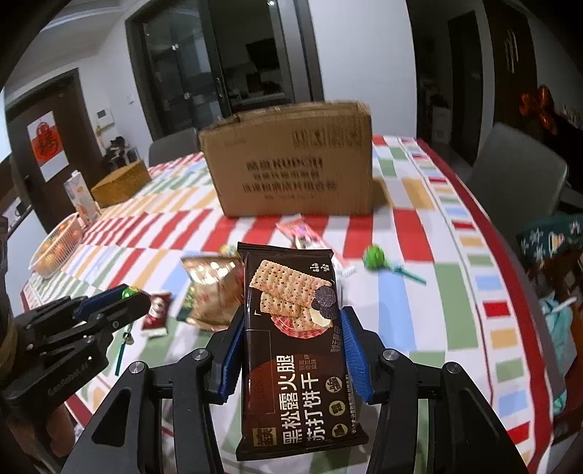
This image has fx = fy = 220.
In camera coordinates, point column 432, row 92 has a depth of 232 centimetres.
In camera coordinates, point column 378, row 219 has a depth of 31 centimetres.
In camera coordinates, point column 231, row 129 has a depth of 25 centimetres.
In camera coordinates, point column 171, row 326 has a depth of 22 centimetres.
